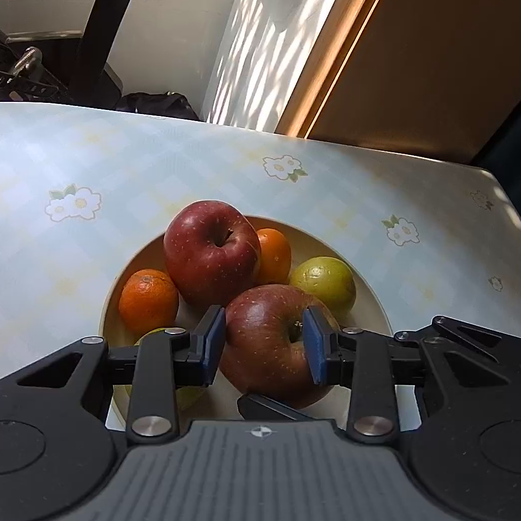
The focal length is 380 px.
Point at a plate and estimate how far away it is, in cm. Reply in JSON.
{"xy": [217, 404], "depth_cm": 20.9}
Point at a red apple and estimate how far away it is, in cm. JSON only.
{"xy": [212, 247], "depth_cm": 21.2}
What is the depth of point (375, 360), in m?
0.088
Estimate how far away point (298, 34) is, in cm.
47.1
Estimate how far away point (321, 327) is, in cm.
12.4
